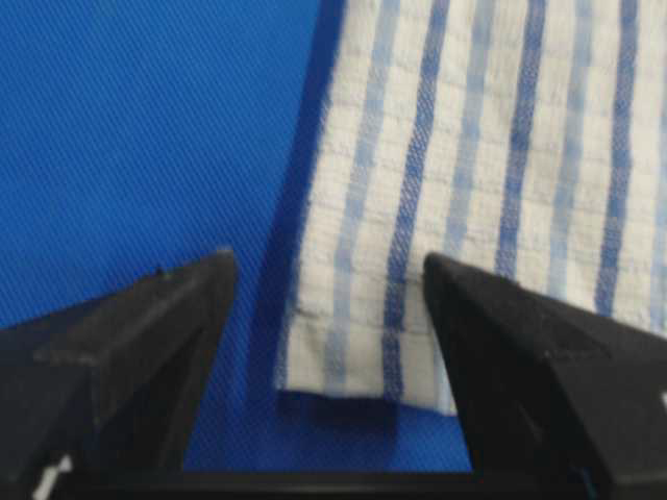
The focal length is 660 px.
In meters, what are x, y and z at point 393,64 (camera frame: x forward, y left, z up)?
(0.153, -0.017, 0.042)

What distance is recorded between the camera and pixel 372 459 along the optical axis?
0.481 feet

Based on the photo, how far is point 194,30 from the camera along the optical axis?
153mm

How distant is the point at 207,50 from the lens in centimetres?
15.3

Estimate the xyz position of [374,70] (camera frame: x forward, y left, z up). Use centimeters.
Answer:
(15.2, -1.2, 4.1)

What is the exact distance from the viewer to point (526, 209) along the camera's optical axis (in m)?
0.153

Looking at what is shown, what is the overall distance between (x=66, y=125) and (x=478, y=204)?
3.74 inches

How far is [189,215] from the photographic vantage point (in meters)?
0.149

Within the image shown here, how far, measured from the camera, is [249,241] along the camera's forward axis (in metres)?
0.149

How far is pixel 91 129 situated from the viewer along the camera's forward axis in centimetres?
14.9

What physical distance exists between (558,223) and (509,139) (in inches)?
0.89

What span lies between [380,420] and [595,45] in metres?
0.103

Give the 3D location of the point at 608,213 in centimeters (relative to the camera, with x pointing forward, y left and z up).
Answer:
(15.4, -6.7, 0.8)

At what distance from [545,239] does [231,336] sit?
0.246ft

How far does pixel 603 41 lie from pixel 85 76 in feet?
0.403

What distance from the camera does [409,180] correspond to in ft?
0.492

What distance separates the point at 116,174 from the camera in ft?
0.488

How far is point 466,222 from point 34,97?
0.333 ft
